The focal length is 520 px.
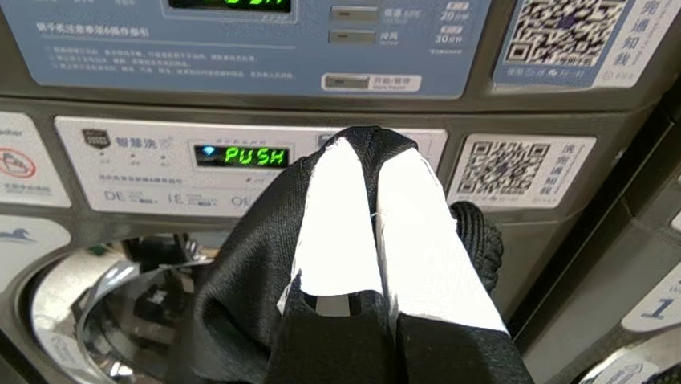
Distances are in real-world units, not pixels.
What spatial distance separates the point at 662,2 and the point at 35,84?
39.1 cm

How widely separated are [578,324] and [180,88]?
1.735 ft

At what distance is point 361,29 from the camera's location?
0.302 meters

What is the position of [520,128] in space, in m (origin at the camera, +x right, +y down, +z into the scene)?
(0.131, -0.046, 0.386)

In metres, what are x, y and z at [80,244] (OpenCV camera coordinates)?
(-0.239, 0.048, 0.474)

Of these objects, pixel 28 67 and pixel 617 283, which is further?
pixel 617 283

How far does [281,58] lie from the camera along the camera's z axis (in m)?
0.315

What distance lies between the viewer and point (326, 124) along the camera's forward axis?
36.4 cm

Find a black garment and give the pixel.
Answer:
[241,292]

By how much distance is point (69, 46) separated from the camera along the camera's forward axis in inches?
12.08

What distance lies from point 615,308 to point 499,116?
0.327m

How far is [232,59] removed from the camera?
0.314 metres

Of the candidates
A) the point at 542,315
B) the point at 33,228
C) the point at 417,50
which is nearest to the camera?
the point at 417,50

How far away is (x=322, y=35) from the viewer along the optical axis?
0.304 m

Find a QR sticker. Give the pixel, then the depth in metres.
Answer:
(571, 19), 0.315 metres

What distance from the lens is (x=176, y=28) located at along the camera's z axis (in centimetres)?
29.7

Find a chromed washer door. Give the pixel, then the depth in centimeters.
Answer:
(130, 316), 61.0 centimeters

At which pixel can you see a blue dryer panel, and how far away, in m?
(233, 11), 0.290 m

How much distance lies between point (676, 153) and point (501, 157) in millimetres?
153

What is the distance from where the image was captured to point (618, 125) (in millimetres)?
393

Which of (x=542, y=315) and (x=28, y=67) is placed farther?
(x=542, y=315)

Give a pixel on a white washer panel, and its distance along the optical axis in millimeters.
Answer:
[171, 165], 388 millimeters
